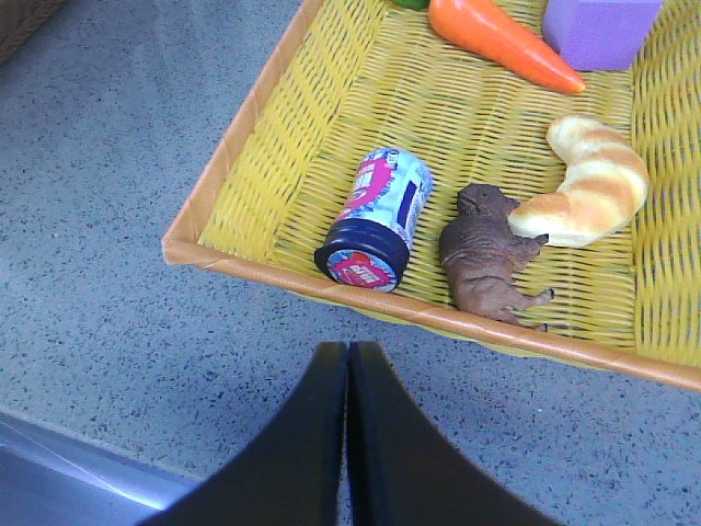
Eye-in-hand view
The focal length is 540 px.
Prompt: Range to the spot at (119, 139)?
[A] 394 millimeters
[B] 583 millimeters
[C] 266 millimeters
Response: A

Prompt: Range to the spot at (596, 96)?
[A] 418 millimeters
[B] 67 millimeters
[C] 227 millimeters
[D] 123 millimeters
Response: A

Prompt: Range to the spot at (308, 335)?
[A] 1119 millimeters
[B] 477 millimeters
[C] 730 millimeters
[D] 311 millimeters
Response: D

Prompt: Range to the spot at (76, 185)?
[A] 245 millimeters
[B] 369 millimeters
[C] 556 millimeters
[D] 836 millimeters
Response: B

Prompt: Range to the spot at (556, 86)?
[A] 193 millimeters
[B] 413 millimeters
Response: B

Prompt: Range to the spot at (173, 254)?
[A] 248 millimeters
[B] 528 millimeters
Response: A

